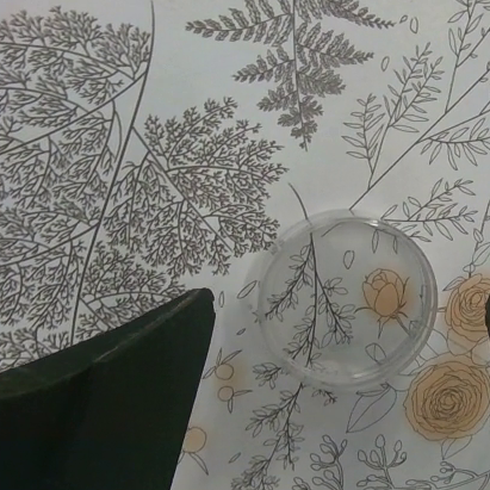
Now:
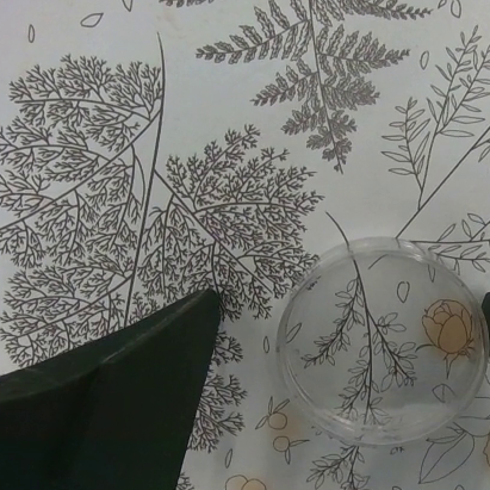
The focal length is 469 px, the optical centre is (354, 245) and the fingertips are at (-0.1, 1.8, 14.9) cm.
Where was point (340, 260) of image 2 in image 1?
[303, 228]
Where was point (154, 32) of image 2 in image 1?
[148, 0]
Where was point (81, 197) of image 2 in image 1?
[54, 143]
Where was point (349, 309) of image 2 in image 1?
[300, 271]
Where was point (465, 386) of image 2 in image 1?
[394, 347]
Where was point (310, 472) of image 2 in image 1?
[249, 421]
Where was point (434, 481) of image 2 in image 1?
[359, 430]
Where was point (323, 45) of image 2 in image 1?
[302, 38]
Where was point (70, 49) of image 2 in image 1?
[61, 1]
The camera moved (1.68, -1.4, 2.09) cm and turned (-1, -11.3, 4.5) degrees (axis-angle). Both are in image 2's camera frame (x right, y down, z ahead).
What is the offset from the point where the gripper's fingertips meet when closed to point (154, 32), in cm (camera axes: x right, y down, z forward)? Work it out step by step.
Match in image 1: (148, 0)
Lens distortion: small
Corrected for the turn = (148, 0) rotated by (1, 11.3, -4.5) degrees = (232, 19)
Shift in x = 232 - 154 = 78 px
Pixels from centre = 232 - 354 = -122 px
Depth = (focal length * move right - pixels from centre * move ahead) / shift = (469 * 1.68 - (-122) * 2.09) / 78 = (787.92 - (-254.98)) / 78 = 1042.9 / 78 = 13.4 cm
Right of the camera = (x - centre x) * depth / focal length = (154 - 354) * 13.4 / 469 = -5.7 cm
Down from the camera = (y - centre y) * depth / focal length = (32 - 245) * 13.4 / 469 = -6.1 cm
Offset = (right, down, depth) - fingertips = (-5.7, -6.1, 13.4) - (-0.1, 1.8, 14.9) = (-5.6, -7.9, -1.5) cm
Between the fingers? no
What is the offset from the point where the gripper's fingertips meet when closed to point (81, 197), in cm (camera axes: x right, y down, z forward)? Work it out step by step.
Match in image 1: (54, 143)
Lens distortion: small
Corrected for the turn = (54, 143) rotated by (1, 11.3, -4.5) degrees = (164, 163)
Shift in x = 164 - 81 = 83 px
Pixels from centre = 164 - 354 = -190 px
Depth = (focal length * move right - pixels from centre * move ahead) / shift = (469 * 1.68 - (-190) * 2.09) / 83 = (787.92 - (-397.1)) / 83 = 1185.02 / 83 = 14.3 cm
Right of the camera = (x - centre x) * depth / focal length = (81 - 354) * 14.3 / 469 = -8.3 cm
Down from the camera = (y - centre y) * depth / focal length = (197 - 245) * 14.3 / 469 = -1.5 cm
Offset = (right, down, depth) - fingertips = (-8.3, -1.5, 14.3) - (-0.1, 1.8, 14.9) = (-8.2, -3.3, -0.6) cm
Between the fingers? no
